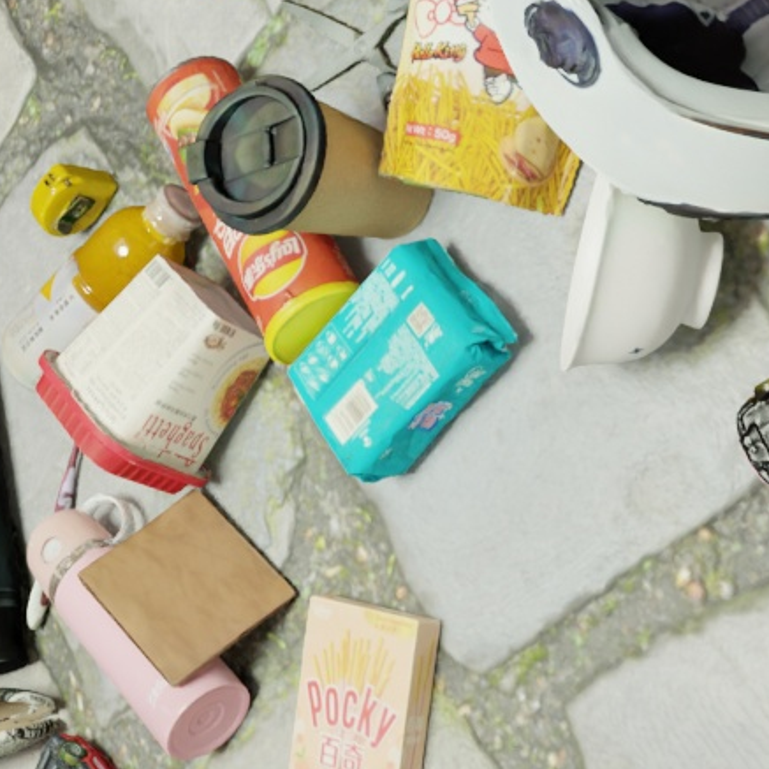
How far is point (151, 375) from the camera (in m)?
1.010
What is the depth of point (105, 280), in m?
1.110
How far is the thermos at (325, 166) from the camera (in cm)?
95.6
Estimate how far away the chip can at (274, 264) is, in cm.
104.2
